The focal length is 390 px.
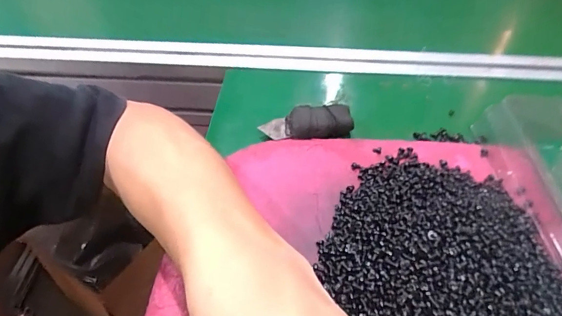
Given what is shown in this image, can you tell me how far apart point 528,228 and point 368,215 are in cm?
9.4

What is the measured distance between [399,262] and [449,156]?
0.365ft

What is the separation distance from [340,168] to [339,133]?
0.116 feet

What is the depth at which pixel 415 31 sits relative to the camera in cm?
77.3

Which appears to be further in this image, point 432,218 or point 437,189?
point 437,189

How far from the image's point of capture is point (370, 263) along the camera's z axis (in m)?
0.212

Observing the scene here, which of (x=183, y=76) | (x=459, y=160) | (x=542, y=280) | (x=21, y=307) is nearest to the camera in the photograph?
(x=542, y=280)

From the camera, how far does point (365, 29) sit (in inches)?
28.35

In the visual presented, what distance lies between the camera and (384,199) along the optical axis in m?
0.241

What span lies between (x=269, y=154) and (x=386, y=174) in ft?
0.278

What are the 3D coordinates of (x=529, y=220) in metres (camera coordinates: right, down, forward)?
(0.150, 0.038, 0.235)

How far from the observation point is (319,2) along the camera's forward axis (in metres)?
0.589

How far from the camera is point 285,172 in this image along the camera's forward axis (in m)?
0.276

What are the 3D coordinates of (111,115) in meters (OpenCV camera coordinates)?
(-0.117, -0.029, 0.270)

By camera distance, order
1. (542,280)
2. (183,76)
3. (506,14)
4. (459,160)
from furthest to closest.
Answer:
(506,14) > (183,76) > (459,160) > (542,280)

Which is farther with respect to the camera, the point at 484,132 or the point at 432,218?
the point at 484,132

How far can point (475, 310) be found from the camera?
0.626ft

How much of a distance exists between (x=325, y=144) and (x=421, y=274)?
124mm

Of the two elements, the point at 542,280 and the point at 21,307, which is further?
the point at 21,307

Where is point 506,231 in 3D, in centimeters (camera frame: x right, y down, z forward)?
(12.6, 4.1, 21.7)

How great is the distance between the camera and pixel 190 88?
40.8 centimetres

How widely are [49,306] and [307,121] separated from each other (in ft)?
3.221

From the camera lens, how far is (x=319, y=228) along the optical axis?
243 mm
